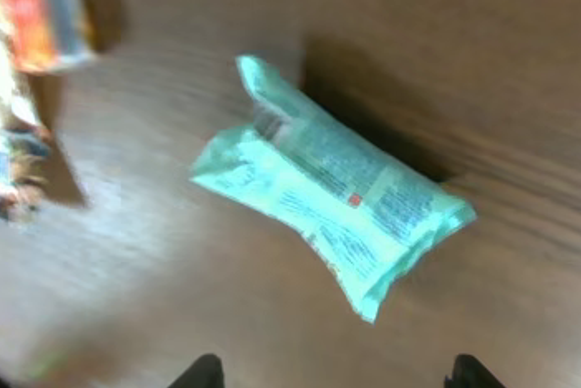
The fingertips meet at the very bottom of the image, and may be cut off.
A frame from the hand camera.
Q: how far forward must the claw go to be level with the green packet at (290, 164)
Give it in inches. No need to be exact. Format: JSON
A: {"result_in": 6}
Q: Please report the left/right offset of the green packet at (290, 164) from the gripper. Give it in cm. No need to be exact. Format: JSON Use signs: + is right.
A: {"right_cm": -2}
